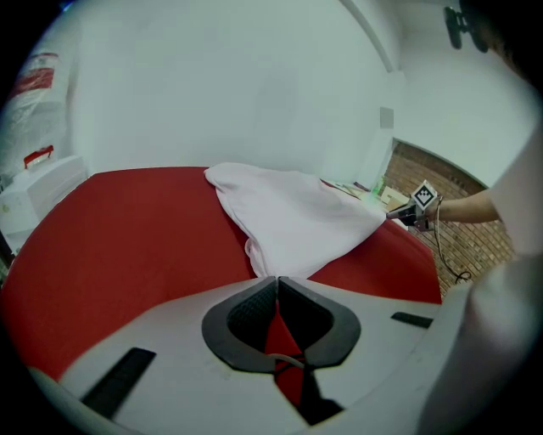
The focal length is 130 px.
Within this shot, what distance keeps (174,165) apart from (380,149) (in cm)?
167.3

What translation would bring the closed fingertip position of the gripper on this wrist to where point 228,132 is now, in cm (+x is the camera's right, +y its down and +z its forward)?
(-19.1, -37.9, 33.2)

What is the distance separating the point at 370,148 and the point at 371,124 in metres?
0.250

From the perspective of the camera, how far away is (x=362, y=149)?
3.266ft

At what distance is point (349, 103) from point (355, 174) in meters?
0.689

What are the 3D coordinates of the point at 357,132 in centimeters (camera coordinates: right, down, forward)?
(67.6, -66.9, 84.3)

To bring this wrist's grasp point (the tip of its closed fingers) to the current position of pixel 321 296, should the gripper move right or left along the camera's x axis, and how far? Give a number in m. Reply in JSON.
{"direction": "right", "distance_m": 0.022}

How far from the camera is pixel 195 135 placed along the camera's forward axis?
38.4cm

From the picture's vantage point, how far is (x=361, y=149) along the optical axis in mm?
985

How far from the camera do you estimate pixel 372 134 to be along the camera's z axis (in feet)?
3.159

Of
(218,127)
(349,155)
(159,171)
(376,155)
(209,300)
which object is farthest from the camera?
(376,155)

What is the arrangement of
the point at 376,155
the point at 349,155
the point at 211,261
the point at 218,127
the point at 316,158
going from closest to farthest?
the point at 211,261
the point at 218,127
the point at 316,158
the point at 349,155
the point at 376,155

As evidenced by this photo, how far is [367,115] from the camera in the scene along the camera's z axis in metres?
0.799

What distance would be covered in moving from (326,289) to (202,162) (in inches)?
21.84

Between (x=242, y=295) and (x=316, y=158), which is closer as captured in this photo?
(x=242, y=295)

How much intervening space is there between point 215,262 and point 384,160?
1656 millimetres

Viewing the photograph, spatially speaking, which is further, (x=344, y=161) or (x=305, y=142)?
(x=344, y=161)

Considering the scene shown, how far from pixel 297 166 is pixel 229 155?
0.394 metres

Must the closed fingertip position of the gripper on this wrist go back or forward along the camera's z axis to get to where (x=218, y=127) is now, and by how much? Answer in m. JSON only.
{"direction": "forward", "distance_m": 0.303}

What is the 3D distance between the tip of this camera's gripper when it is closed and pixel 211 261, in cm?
8.8

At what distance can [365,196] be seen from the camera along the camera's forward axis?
0.763 meters

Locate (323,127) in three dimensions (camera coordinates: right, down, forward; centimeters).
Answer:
(29.2, -52.1, 66.0)

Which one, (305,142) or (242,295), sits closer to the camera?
(242,295)

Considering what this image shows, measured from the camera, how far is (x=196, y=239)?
15.8 centimetres

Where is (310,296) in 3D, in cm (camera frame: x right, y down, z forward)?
(2.3, 5.2, 7.3)

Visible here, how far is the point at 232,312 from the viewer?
59 mm

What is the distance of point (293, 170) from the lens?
2.363 ft
